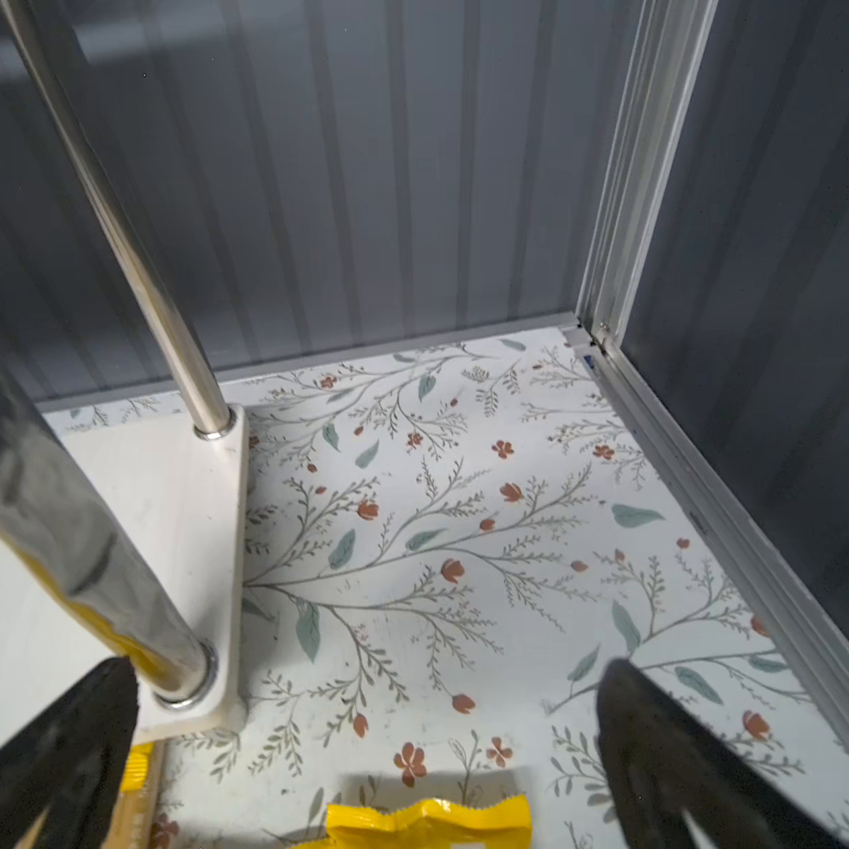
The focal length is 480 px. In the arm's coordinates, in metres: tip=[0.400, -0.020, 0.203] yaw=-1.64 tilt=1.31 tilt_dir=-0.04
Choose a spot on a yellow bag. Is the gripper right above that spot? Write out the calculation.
Yellow bag: at (430, 821)
Where the gripper would land: below the image
Error right in the image ≈ 0.013 m
Error up in the image ≈ 0.008 m
Image right, in the arm's axes = (cos(yaw), sin(yaw)) = (cos(-1.64), sin(-1.64)) = (-0.069, -0.998)
Image up, in the arm's axes = (-sin(yaw), cos(yaw)) = (0.998, -0.069)
Move = error right × image right + error up × image up = 0.013 × (-0.069, -0.998) + 0.008 × (0.998, -0.069) = (0.007, -0.014) m
Goal = tip + move = (0.400, -0.020) + (0.007, -0.014) = (0.407, -0.034) m
Length of the move = √(0.007² + (-0.014)²) = 0.016 m
Lined up (within 0.02 m)? 0.016 < 0.02, so yes
